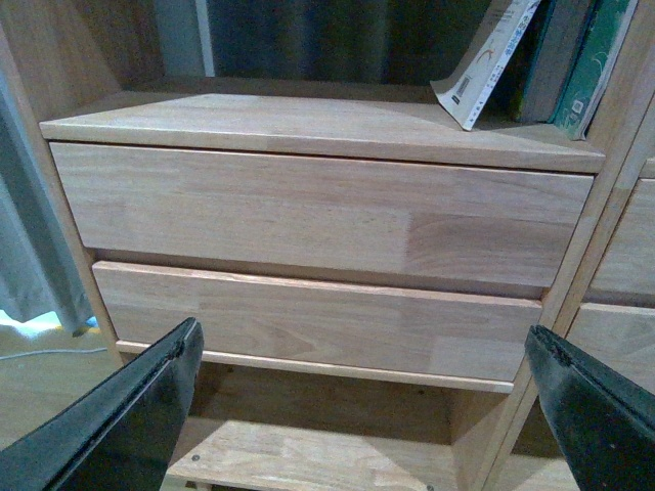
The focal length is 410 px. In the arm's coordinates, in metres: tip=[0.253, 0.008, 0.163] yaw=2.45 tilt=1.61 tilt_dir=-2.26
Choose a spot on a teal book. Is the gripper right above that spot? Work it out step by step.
Teal book: pixel (594, 61)
Where the gripper would land: (352, 449)
Error right in the picture ≈ 0.239 m
Error up in the picture ≈ 0.335 m
Picture right, in the arm's axes = (cos(yaw), sin(yaw)) = (cos(2.45), sin(2.45)) = (-0.770, 0.638)
Picture up, in the arm's axes = (-sin(yaw), cos(yaw)) = (-0.638, -0.770)
Move = error right × picture right + error up × picture up = 0.239 × (-0.770, 0.638) + 0.335 × (-0.638, -0.770) = (-0.398, -0.105) m
Goal = tip + move = (0.253, 0.008) + (-0.398, -0.105) = (-0.145, -0.097) m
Length of the move = √((-0.398)² + (-0.105)²) = 0.412 m
Lined up (within 0.02 m)? 0.412 ≥ 0.02, so no
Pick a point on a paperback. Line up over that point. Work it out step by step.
Paperback: pixel (490, 63)
Where the gripper would land: (352, 449)
Error right in the picture ≈ 0.151 m
Error up in the picture ≈ 0.359 m
Picture right, in the arm's axes = (cos(yaw), sin(yaw)) = (cos(2.45), sin(2.45)) = (-0.770, 0.638)
Picture up, in the arm's axes = (-sin(yaw), cos(yaw)) = (-0.638, -0.770)
Move = error right × picture right + error up × picture up = 0.151 × (-0.770, 0.638) + 0.359 × (-0.638, -0.770) = (-0.345, -0.180) m
Goal = tip + move = (0.253, 0.008) + (-0.345, -0.180) = (-0.092, -0.172) m
Length of the move = √((-0.345)² + (-0.180)²) = 0.389 m
Already lined up (within 0.02 m)? 0.389 ≥ 0.02, so no
